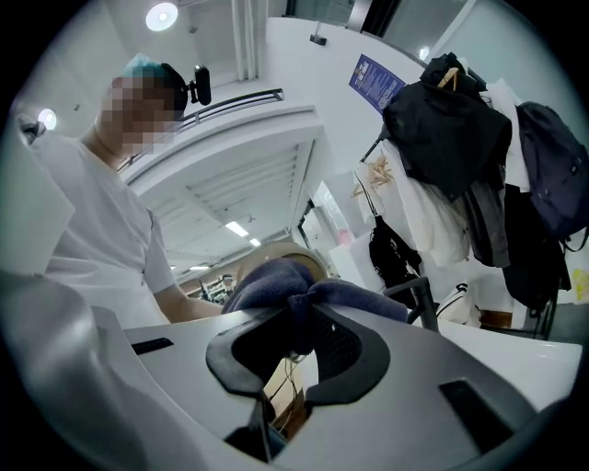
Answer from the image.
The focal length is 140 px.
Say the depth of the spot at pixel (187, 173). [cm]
117.2 cm
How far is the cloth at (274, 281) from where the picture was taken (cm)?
9.7 cm
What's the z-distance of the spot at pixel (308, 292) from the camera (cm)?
9.7 cm
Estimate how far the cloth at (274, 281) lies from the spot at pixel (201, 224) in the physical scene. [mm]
3167 mm
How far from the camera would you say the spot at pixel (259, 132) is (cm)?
124.4 cm
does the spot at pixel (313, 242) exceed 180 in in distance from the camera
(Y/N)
N
